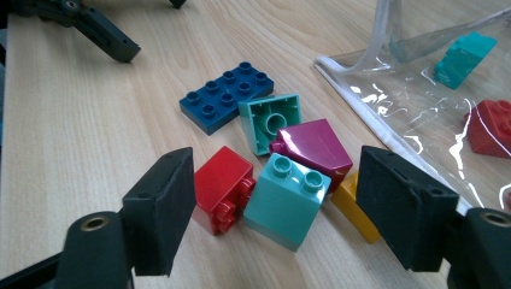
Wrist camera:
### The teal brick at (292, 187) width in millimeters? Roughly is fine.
30 millimeters

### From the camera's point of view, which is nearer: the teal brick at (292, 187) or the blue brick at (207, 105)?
The teal brick

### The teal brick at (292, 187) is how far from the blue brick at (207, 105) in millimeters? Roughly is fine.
82 millimeters

